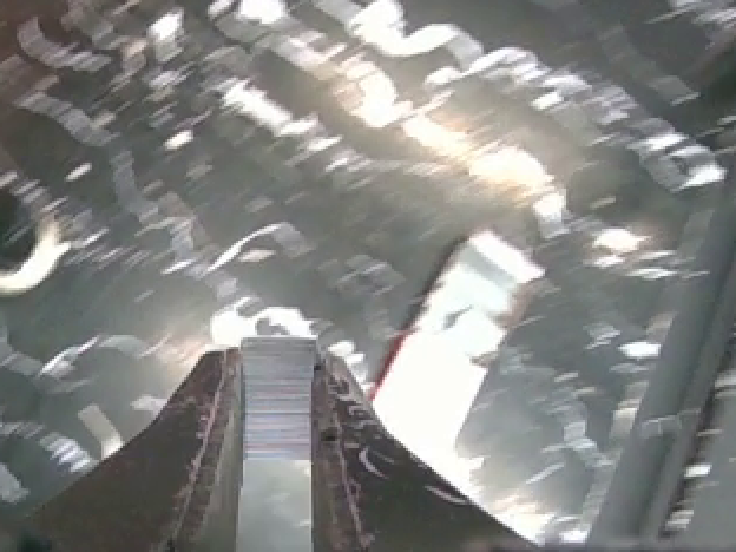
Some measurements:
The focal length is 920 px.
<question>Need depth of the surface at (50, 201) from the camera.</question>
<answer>Its depth is about 15.8 inches.</answer>
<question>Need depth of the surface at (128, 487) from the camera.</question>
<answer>Its depth is about 3.5 inches.</answer>
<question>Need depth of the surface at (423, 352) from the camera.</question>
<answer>Its depth is about 16.9 inches.</answer>
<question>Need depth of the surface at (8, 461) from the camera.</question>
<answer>Its depth is about 14.8 inches.</answer>
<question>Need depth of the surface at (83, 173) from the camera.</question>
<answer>Its depth is about 16.0 inches.</answer>
